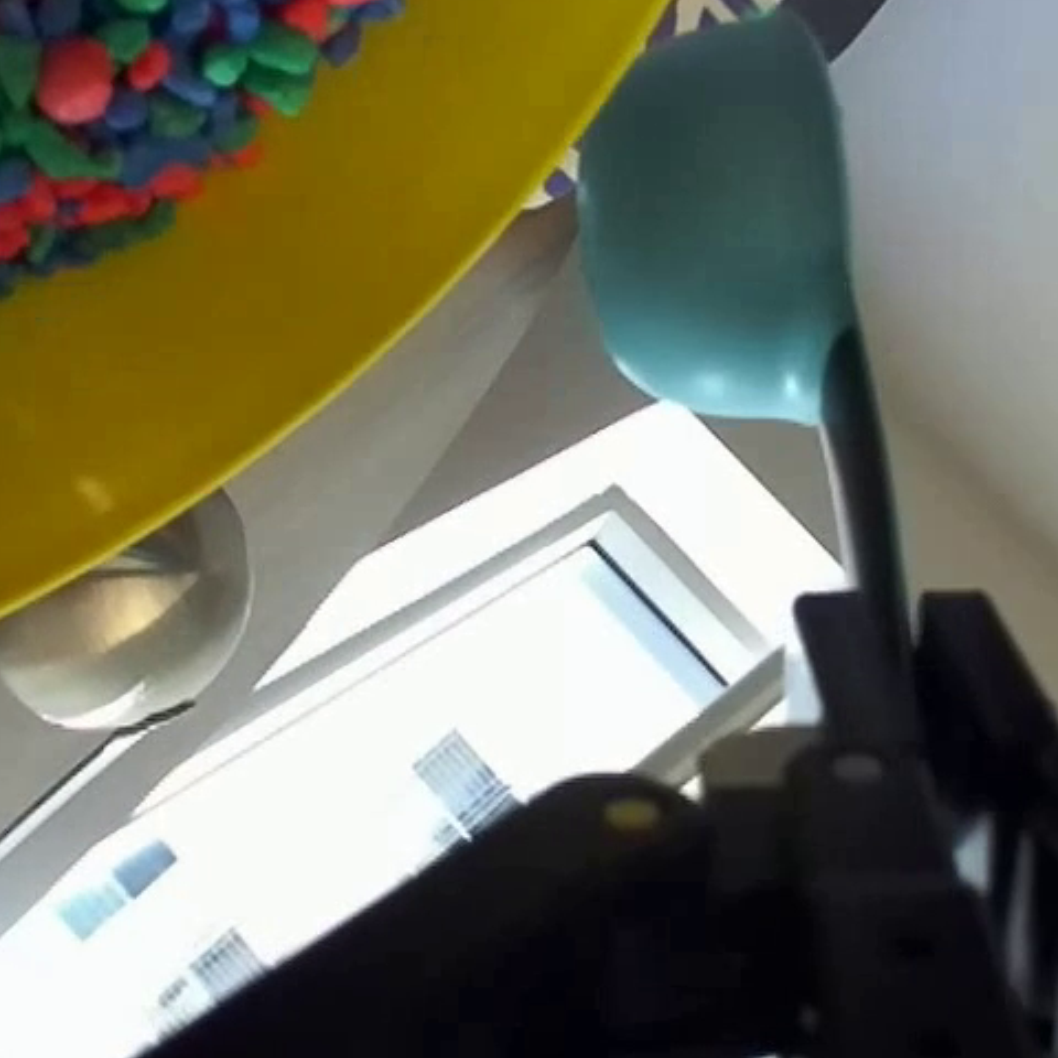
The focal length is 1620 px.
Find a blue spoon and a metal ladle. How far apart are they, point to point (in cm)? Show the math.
Blue spoon: at (713, 153), depth ≈ 18.9 cm
Metal ladle: at (115, 649), depth ≈ 36.2 cm
Difference in the image plane ≈ 14.4 cm
Depth difference = 36.2 - 18.9 = 17.3 cm
Distance = sqrt(difference in the image plane^2 + depth difference^2) = sqrt(14.4^2 + 17.3^2) = 22.5 cm
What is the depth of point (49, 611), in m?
0.354
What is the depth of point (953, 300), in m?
1.709
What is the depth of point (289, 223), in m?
0.233
